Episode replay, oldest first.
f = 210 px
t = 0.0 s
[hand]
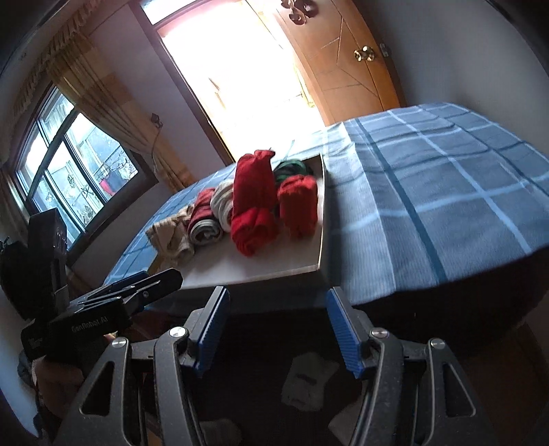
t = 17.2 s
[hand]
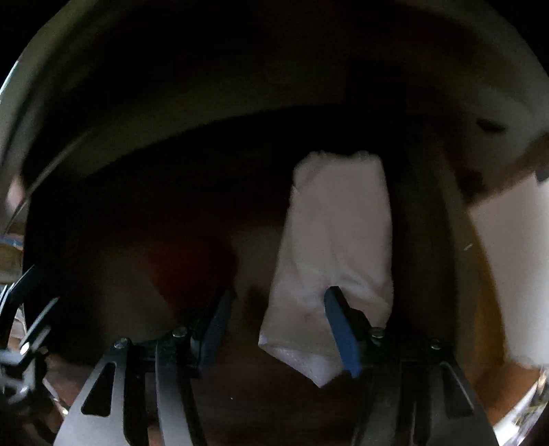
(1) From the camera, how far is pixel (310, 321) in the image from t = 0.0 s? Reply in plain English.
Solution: It's roughly 16.3cm from the lens.
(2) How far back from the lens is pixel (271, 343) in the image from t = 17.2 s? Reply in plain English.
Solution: The depth is 11.4cm.
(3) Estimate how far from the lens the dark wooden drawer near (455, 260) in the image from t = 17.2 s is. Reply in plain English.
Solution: That's 12.6cm.
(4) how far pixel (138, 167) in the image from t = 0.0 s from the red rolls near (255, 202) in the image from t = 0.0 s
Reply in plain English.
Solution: My estimate is 149.8cm.
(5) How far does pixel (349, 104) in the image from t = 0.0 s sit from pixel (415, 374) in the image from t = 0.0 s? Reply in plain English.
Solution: roughly 114.0cm
